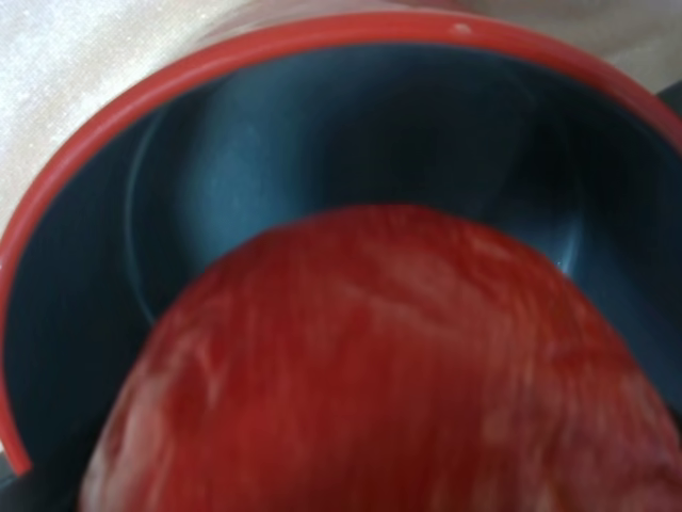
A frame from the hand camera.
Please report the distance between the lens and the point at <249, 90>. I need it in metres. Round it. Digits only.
0.17
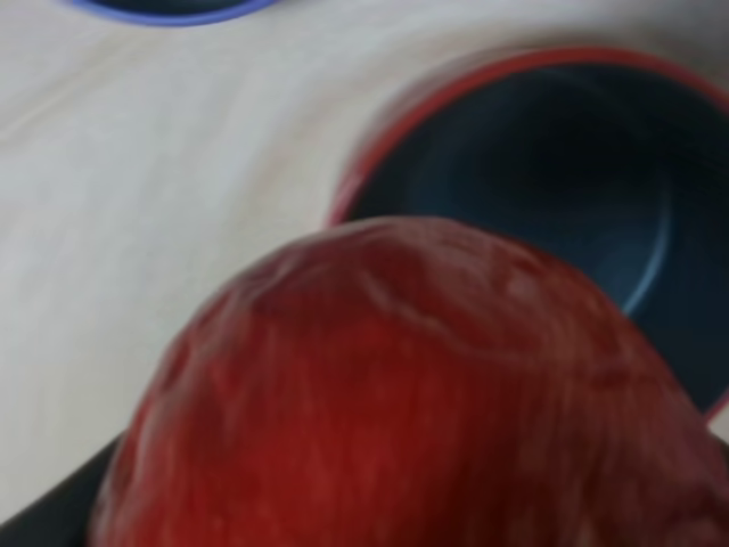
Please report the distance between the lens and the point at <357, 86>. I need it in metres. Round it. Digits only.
0.26
